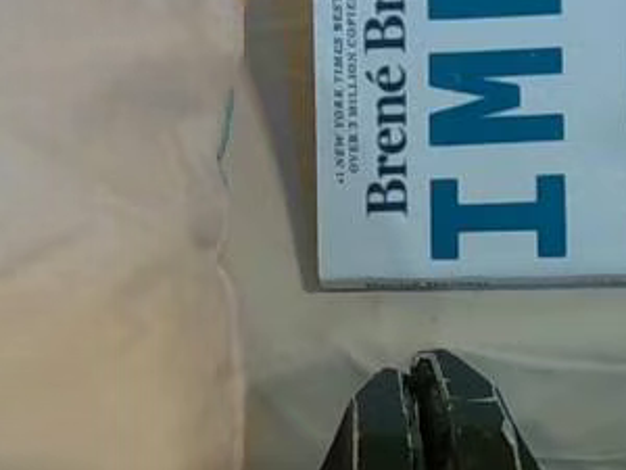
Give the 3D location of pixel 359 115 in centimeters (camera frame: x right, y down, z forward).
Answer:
(1.4, -3.5, 25.8)

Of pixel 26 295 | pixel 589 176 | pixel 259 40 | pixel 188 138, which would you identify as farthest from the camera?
pixel 259 40

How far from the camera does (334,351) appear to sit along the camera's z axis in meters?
0.252

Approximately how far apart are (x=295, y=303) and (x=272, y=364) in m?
0.019

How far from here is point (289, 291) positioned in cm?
25.9

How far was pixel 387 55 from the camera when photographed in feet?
0.847

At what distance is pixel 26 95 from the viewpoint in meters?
0.185

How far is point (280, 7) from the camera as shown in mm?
302

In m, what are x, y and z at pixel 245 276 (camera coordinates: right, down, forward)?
(-0.020, 0.013, 0.263)

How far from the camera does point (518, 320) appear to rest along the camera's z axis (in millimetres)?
248

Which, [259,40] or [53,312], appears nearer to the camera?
[53,312]

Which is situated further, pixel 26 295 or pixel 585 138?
pixel 585 138

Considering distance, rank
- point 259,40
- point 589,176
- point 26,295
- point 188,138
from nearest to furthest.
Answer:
point 26,295
point 188,138
point 589,176
point 259,40

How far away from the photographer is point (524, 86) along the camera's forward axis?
0.825 ft

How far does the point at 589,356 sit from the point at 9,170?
0.537 feet

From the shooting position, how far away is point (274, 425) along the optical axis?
10.14 inches

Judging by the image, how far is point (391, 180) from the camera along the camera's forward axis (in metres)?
0.256

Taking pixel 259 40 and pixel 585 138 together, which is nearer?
pixel 585 138

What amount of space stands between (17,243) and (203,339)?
45mm

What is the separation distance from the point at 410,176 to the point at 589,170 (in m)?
0.052

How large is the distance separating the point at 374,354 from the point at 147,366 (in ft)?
0.302

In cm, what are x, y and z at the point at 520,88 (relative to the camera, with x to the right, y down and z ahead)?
(6.1, -4.2, 25.2)

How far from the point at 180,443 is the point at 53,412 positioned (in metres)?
0.026
